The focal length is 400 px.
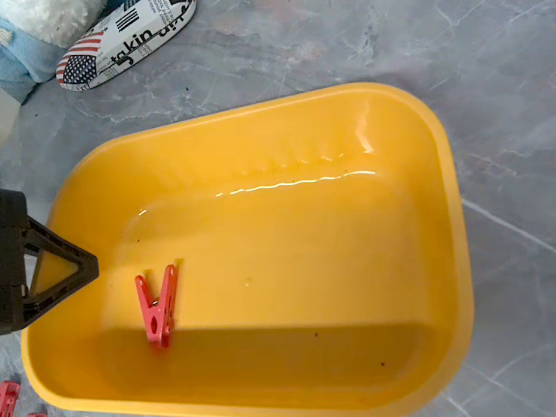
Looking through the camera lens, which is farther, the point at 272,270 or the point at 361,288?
the point at 272,270

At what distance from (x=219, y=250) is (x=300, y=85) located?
0.464ft

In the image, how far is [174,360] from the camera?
0.865 ft

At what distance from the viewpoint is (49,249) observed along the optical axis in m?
0.212

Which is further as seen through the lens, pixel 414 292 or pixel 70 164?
pixel 70 164

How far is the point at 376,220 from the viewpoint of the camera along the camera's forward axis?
26.6cm

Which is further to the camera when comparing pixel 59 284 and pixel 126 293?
pixel 126 293

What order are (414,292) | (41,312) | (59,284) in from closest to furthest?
(41,312) < (59,284) < (414,292)

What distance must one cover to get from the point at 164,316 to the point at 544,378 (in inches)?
8.76

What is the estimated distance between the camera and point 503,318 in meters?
0.230

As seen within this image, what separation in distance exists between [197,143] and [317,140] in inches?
3.08

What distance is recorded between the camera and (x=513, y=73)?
0.950 ft

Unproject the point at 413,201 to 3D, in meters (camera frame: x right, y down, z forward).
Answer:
(0.081, -0.002, 0.259)

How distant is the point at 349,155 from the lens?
0.276 metres

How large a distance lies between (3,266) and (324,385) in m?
0.180

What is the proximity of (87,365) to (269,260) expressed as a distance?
5.66 inches

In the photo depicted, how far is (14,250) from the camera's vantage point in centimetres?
16.9

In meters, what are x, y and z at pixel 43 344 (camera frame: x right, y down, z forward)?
(-0.146, 0.078, 0.228)

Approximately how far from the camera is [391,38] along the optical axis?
331mm

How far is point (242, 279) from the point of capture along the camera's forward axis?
276 mm

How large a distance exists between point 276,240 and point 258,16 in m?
0.213

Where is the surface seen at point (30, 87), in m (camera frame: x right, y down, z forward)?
(-0.281, -0.127, 0.442)

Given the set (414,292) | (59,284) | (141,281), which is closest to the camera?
(59,284)
